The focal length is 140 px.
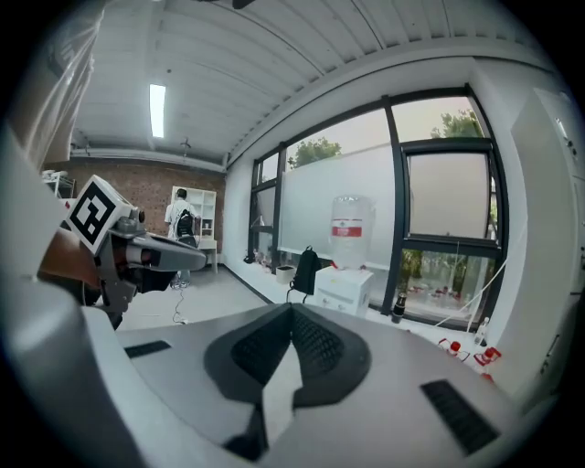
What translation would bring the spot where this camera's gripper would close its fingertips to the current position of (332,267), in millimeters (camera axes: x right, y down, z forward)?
(262, 166, 781)

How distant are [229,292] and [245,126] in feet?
9.729

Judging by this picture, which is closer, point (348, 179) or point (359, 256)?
point (359, 256)

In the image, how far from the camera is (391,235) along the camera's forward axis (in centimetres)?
110.8

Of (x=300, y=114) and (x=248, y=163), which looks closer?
(x=300, y=114)

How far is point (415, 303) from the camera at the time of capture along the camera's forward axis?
944 mm

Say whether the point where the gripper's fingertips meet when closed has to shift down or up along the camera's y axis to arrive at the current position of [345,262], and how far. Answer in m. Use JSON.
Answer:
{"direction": "down", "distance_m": 0.115}

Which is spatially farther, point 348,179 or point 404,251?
point 348,179

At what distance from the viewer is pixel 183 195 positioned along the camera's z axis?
6.894 ft

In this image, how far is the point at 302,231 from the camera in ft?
6.292

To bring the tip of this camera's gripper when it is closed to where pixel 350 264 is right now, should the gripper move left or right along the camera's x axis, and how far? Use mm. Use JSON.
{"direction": "right", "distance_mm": 344}

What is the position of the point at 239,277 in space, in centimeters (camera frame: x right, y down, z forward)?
(-109.9, 87.0, 262.1)

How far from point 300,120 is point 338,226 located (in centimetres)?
177.2

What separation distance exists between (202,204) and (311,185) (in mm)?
2631

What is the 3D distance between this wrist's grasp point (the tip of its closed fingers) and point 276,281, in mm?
1852

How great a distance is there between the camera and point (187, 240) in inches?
75.09

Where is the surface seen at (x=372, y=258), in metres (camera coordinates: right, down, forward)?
(0.774, 0.233, 1.242)

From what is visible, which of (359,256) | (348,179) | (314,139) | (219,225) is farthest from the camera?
(219,225)

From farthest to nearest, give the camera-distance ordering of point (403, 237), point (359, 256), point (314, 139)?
1. point (314, 139)
2. point (403, 237)
3. point (359, 256)

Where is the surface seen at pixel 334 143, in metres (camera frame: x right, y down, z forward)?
(0.512, -1.173, 1.535)

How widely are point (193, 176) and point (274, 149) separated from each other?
2.180 m

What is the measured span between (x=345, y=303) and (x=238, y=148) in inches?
132.17

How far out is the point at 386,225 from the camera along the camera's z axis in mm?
1144

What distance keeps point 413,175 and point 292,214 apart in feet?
5.111

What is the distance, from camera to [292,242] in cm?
204.3

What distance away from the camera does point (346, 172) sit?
142.4 cm

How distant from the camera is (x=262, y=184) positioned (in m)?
2.557
